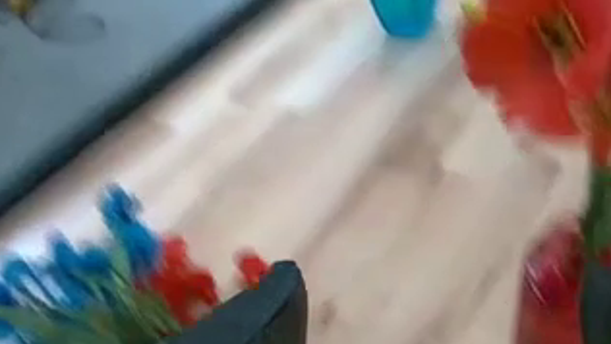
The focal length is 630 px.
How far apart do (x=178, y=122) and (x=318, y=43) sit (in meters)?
0.158

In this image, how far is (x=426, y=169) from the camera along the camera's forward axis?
1.595 ft

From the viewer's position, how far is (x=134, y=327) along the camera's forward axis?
14.99 inches

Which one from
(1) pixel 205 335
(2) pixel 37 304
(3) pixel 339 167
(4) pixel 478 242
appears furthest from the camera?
(3) pixel 339 167

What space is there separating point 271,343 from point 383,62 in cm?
52.8

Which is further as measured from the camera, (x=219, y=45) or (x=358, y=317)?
(x=219, y=45)

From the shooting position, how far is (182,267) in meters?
0.437

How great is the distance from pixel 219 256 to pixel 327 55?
0.243m

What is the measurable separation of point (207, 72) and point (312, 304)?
29.2cm

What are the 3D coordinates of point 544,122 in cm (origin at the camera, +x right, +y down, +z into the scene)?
(5.0, -1.0, 12.7)

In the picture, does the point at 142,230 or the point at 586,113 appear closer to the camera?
the point at 586,113

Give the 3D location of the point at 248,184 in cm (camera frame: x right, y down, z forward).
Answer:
(-4.4, 1.0, 51.0)

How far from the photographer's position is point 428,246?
43.6cm

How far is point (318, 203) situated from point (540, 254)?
0.226 meters

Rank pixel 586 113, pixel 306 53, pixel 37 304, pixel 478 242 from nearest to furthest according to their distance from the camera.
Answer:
pixel 586 113
pixel 37 304
pixel 478 242
pixel 306 53

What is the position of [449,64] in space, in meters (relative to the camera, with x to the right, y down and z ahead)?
(0.134, -0.100, 0.571)

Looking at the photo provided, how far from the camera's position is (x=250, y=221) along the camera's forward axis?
48.3cm

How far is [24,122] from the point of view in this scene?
2081 millimetres

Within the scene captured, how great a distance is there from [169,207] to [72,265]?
119 millimetres

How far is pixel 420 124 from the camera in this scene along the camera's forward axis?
523mm

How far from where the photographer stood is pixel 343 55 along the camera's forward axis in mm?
609

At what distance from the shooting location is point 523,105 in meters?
0.127
